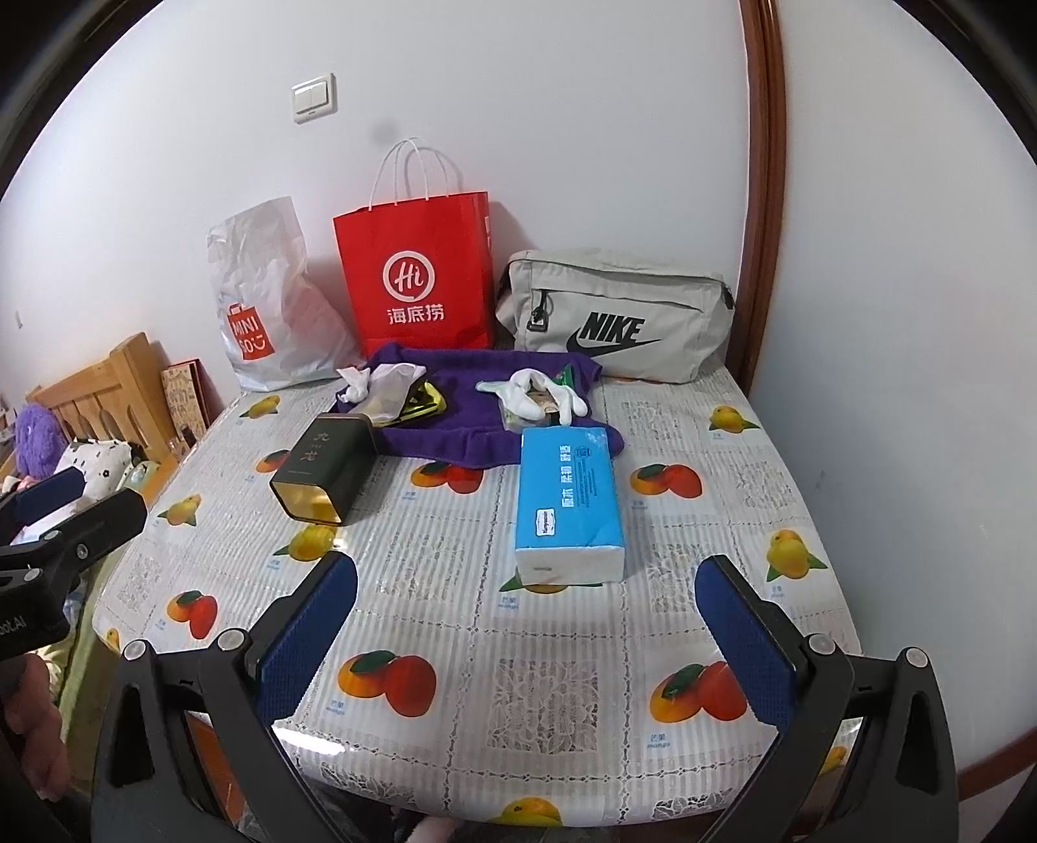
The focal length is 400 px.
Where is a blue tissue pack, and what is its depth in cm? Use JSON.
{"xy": [567, 522], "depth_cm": 31.7}
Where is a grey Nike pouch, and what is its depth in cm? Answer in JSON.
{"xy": [649, 320], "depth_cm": 55.1}
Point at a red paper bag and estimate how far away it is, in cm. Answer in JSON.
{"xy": [415, 259], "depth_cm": 54.9}
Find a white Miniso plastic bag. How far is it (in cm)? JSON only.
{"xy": [282, 332], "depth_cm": 52.9}
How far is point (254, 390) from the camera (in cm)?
62.0
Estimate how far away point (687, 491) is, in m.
0.412
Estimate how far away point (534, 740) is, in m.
0.226
